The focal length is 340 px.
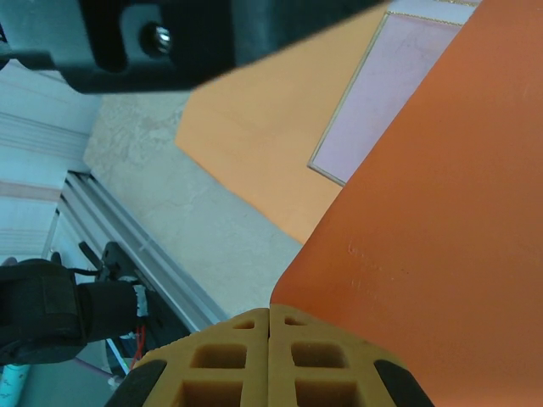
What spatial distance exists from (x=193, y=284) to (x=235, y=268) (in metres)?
0.06

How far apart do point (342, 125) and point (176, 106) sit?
226 mm

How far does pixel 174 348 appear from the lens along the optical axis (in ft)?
0.23

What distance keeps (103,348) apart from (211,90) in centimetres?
34.9

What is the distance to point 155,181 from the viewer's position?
40.5 cm

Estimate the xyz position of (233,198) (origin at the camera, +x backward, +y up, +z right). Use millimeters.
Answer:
(-319, 3, -34)

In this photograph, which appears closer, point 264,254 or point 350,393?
point 350,393

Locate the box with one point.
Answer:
(386, 93)

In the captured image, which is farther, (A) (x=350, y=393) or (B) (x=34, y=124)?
(B) (x=34, y=124)

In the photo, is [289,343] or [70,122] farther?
[70,122]

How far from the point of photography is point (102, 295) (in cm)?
34.5

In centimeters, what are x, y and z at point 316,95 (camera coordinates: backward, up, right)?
(-27.2, 8.7, 3.8)

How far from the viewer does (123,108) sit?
0.48m

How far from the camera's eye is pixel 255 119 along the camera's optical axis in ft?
1.02

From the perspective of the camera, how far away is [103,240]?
0.47m

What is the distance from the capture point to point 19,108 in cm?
50.0

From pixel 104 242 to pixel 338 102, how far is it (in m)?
0.38

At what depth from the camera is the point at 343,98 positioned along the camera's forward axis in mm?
254
